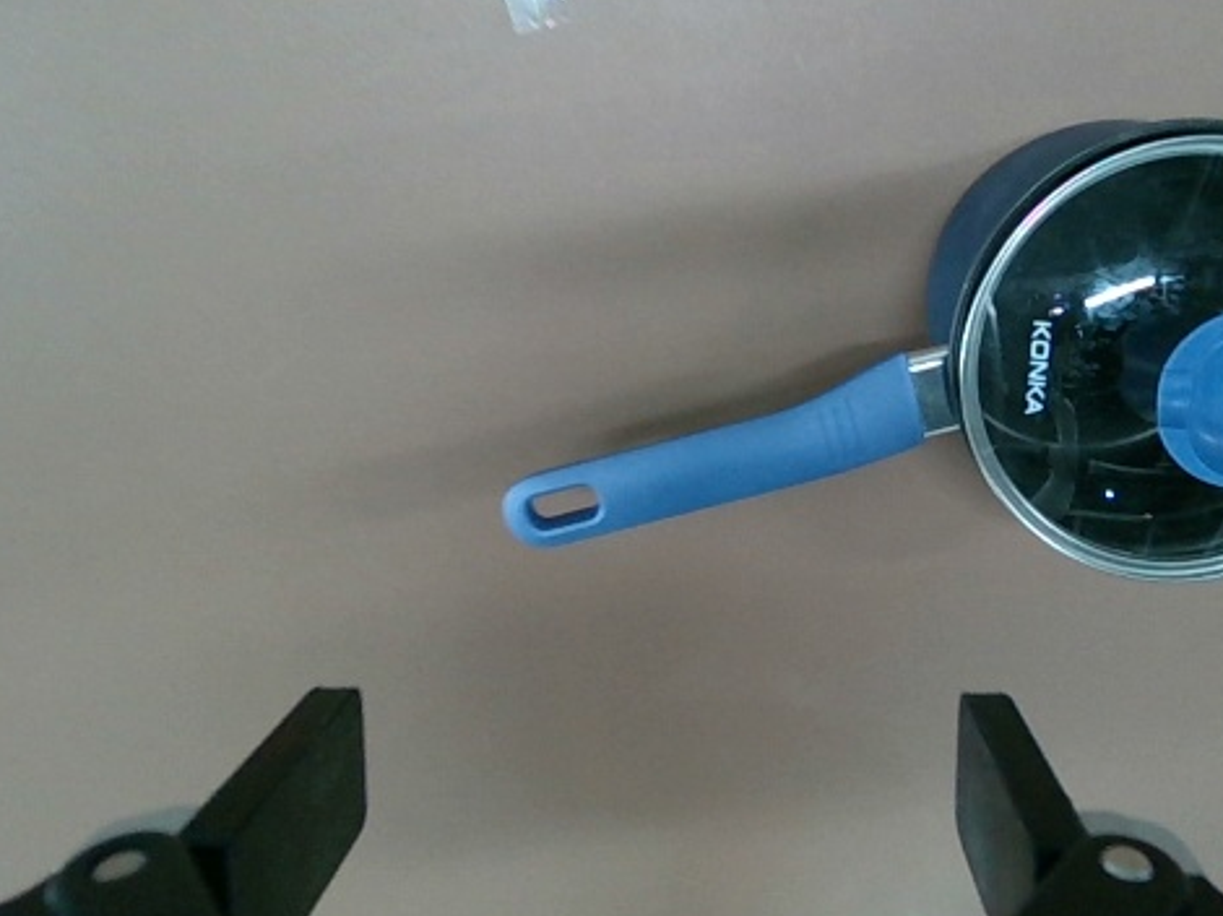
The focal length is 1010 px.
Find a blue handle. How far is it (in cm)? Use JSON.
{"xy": [862, 422], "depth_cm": 38.0}
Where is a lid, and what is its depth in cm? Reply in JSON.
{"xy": [1193, 344], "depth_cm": 32.9}
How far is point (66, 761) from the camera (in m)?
0.513
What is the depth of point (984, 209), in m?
0.401
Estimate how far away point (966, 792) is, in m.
0.143
